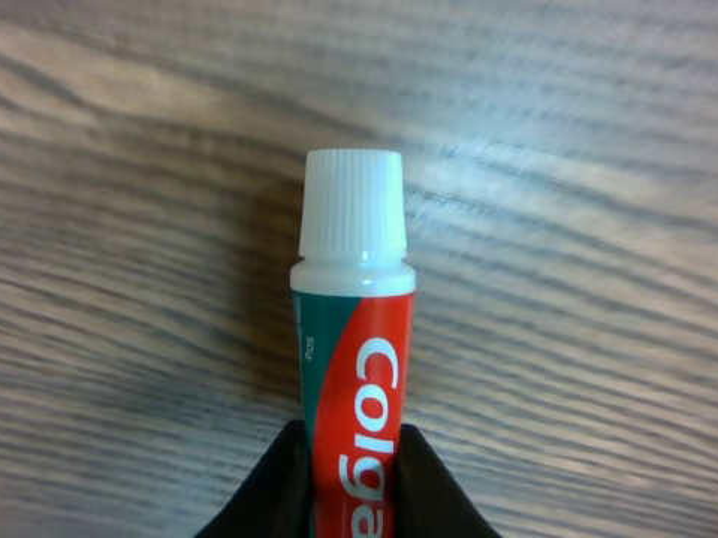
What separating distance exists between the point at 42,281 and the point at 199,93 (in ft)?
0.18

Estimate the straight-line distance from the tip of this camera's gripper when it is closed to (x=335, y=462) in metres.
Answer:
0.02

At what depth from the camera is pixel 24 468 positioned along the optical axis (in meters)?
0.11

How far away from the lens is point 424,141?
0.11 metres

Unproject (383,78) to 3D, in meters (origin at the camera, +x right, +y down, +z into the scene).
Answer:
(0.005, -0.042, 0.108)

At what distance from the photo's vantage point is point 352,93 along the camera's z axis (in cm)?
10.8

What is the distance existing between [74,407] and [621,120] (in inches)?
5.63

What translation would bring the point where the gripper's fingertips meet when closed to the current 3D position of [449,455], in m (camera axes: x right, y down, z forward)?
(0.024, 0.011, 0.023)

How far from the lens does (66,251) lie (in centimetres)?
10.8

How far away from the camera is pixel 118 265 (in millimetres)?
109

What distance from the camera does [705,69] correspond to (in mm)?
111

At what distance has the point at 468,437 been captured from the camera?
0.12 m

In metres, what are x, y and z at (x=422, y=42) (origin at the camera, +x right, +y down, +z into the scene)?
(0.014, -0.050, 0.107)

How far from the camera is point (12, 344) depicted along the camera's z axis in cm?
11.0

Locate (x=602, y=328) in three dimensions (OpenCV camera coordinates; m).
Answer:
(0.058, 0.014, 0.116)

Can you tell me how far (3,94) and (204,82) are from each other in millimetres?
44

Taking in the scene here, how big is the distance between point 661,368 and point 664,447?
0.067 ft

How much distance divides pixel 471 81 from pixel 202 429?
3.99 inches

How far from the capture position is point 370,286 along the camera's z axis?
79mm

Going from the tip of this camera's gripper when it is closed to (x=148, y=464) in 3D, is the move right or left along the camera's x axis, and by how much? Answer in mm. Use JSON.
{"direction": "left", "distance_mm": 48}

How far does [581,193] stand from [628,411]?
0.06 m

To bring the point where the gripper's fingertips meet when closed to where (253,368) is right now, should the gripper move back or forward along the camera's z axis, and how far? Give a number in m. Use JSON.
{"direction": "forward", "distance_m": 0.018}
